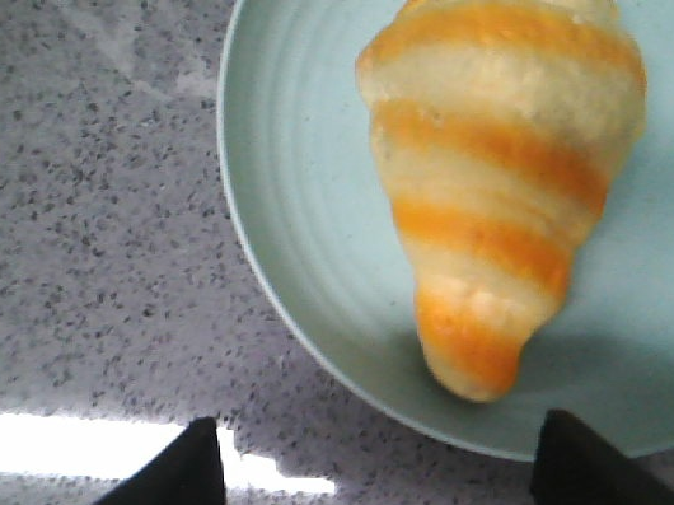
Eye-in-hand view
<question>Is the arm lined up on the pale green plate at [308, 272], give or take 1 cm?</question>
<answer>No.</answer>
<question>Left or right of the claw is the bread?</question>
<answer>Right, judging by the image.</answer>
<question>How deep is the pale green plate relative to the fingertips, in the gripper's pointing direction?</question>
<answer>Roughly 8.8 cm.</answer>
<question>What distance separates the bread from the camera?</question>
<answer>The depth is 16.4 cm.</answer>
<question>What's the vertical misalignment between the gripper heading and the bread, seen in the wrist cam?</question>
<answer>3.8 cm up.</answer>
